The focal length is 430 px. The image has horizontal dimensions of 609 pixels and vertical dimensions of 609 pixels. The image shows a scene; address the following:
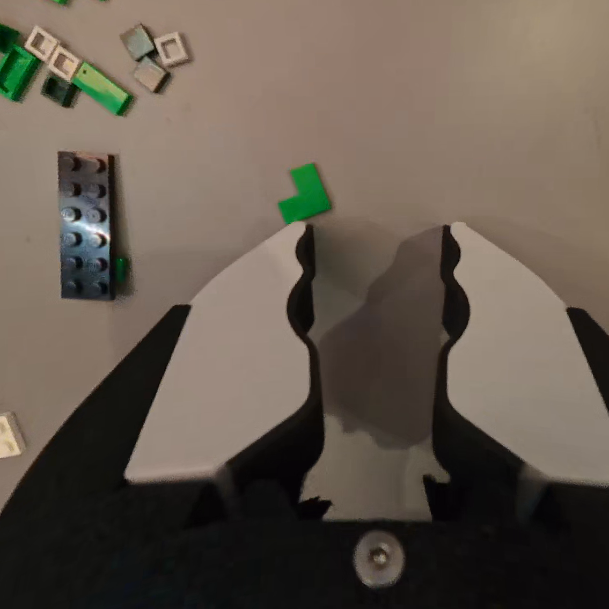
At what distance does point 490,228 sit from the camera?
0.137m

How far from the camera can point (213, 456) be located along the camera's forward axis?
70mm

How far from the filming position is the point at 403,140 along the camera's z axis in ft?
0.436

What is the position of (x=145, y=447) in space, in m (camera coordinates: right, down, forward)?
(-0.023, 0.021, 0.073)

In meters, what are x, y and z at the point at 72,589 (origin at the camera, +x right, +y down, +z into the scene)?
(-0.025, 0.032, 0.059)

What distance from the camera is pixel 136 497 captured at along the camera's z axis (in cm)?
6.7

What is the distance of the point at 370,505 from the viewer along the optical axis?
179mm

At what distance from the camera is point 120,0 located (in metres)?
0.133

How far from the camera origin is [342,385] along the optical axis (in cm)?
16.4

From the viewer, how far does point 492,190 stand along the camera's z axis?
0.133m

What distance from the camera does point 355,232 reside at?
14.5 cm
